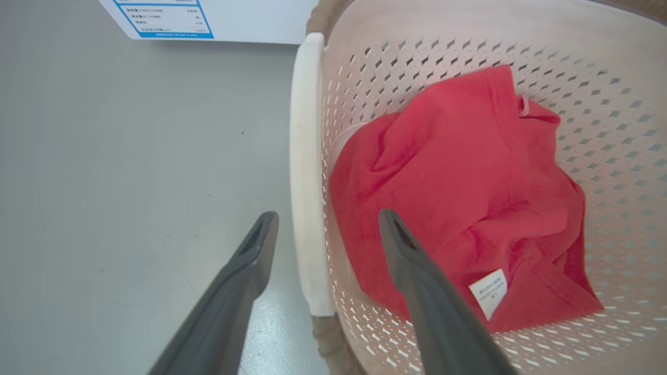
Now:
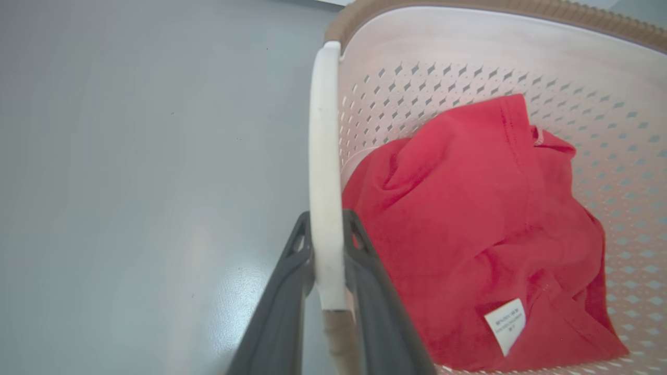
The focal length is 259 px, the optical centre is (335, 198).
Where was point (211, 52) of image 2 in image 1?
[145, 145]
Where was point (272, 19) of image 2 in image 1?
[234, 79]
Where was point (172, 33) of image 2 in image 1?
[86, 121]
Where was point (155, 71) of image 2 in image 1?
[64, 188]
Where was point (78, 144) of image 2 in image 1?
out of view
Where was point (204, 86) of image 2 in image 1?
[138, 204]
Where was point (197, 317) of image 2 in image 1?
out of view
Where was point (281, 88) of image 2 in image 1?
[258, 189]
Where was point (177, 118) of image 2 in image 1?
[102, 264]
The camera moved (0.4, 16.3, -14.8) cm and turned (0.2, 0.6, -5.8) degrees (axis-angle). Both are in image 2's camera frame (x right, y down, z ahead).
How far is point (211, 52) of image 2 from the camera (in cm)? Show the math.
Same point in image 1: (145, 145)
Lens distortion: small
Without the rotation = (145, 145) rotated by (-0.2, -0.6, 5.8) degrees = (147, 126)
Parallax in y = 126 - 52 = 74 px
Pixels from centre = 126 - 198 = -72 px
Depth = (focal length × move down - pixels from centre × move ahead) / parallax = (259 × 16.3 - (-72) × (-14.8)) / 74 = (4221.7 - 1065.6) / 74 = 3156.1 / 74 = 42.6 cm
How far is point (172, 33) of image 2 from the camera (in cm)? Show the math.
Same point in image 1: (86, 121)
Lens distortion: too large to triangulate
Depth ≈ 41.6 cm
